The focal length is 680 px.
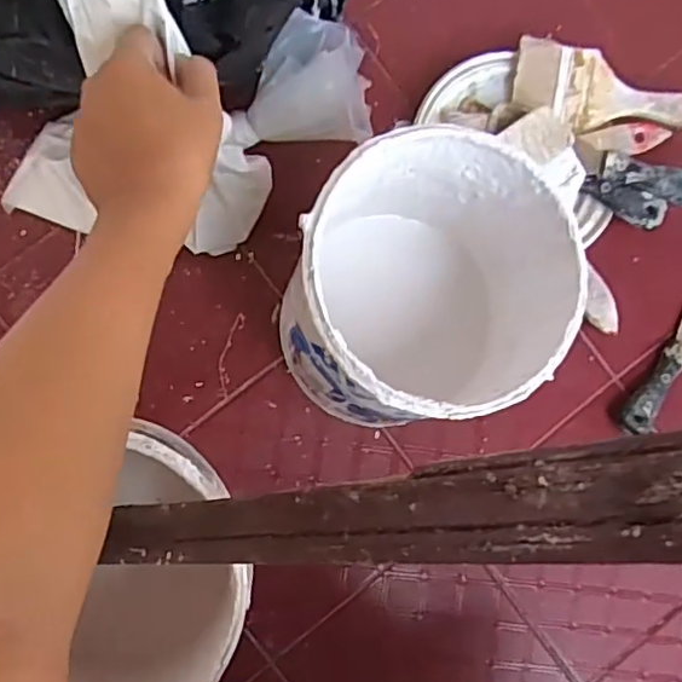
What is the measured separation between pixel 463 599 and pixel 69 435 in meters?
0.441

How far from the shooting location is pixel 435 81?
0.666 metres

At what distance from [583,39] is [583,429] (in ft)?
1.246

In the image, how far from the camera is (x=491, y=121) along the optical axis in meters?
0.633

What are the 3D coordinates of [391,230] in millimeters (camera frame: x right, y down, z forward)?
(38, -83, 574)

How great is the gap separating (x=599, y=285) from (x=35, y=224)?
49.3 cm

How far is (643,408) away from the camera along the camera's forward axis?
0.627 metres

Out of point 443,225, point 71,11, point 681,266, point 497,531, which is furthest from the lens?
point 681,266

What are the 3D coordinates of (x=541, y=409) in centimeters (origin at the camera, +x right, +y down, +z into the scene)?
(17.9, 6.8, 62.8)

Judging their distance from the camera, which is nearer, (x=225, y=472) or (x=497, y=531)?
(x=497, y=531)

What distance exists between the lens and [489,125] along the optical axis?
0.633 metres

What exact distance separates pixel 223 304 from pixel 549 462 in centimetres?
40.1

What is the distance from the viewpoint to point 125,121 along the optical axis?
38.8cm

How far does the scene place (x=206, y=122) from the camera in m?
0.408

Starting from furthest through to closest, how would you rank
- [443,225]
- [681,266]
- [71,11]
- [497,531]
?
[681,266], [443,225], [71,11], [497,531]

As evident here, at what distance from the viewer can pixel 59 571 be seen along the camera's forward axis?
24.0 cm

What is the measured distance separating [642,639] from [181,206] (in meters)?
0.548

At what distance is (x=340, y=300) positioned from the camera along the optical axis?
590 millimetres

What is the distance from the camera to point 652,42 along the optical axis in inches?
29.09

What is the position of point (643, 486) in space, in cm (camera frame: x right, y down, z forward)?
(9.7, 4.9, 22.1)

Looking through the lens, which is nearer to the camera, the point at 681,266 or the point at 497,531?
the point at 497,531

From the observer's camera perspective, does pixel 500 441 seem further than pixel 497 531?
Yes

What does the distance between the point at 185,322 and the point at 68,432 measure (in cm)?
32.6
